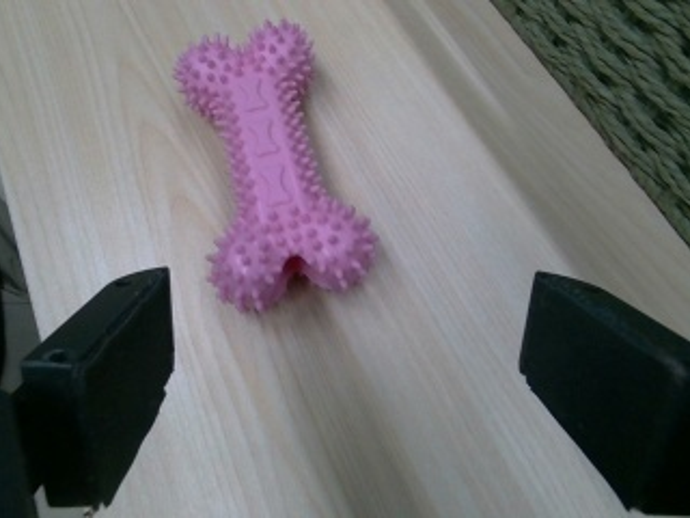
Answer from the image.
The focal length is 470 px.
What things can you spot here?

I can see a pink spiky bone toy, two black gripper jaws, a light wood-grain surface and a green woven material.

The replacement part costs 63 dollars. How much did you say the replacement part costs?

The replacement part costs 63 dollars.

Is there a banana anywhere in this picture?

No, there isn't.

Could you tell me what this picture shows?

A pink, bone-shaped toy covered in little nubs lies on a pale wood-grain surface between two black gripper jaws, with a green woven material in the corner.

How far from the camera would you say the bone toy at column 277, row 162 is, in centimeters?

It's roughly 16.6 centimetres from the lens.

